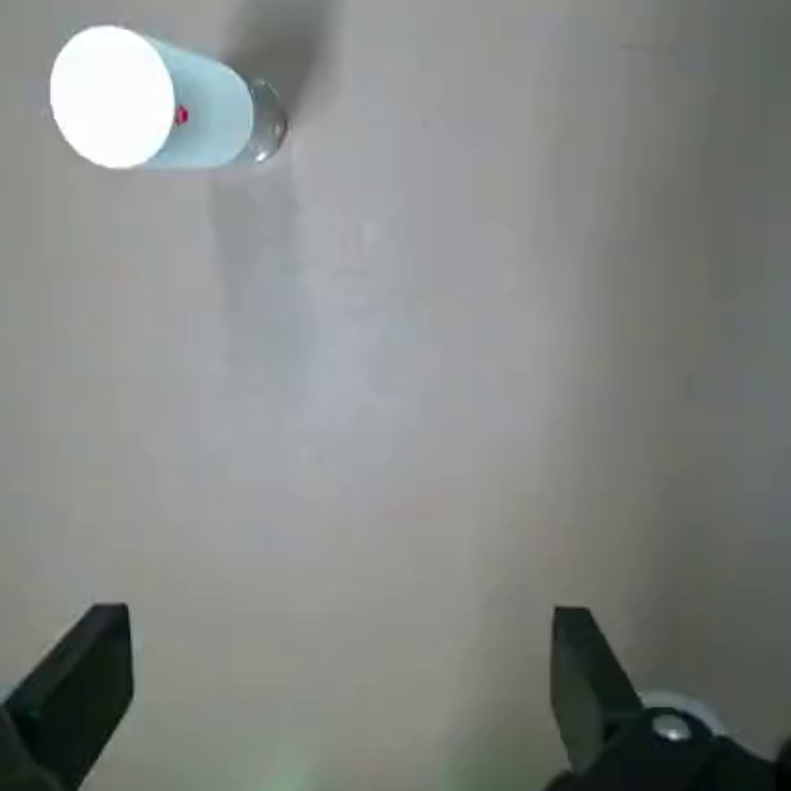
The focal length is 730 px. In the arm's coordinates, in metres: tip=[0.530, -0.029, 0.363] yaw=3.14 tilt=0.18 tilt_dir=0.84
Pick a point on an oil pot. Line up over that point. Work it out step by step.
Oil pot: pixel (149, 97)
Where the gripper would land: (444, 321)
Gap right in the image ≈ -0.121 m
Gap up in the image ≈ 0.130 m
Image right, in the arm's axes = (cos(yaw), sin(yaw)) = (cos(3.14), sin(3.14)) = (-1.000, 0.002)
Image up, in the arm's axes = (-sin(yaw), cos(yaw)) = (-0.002, -1.000)
Move = gap right * image right + gap up * image up = -0.121 * (-1.000, 0.002) + 0.130 * (-0.002, -1.000) = (0.121, -0.130) m
Target = tip + move = (0.530, -0.029) + (0.121, -0.130) = (0.651, -0.159) m
Length of the move = sqrt(0.121^2 + (-0.130)^2) = 0.178 m
Lined up to begin with (within 0.02 m)? 0.178 >= 0.02, so no
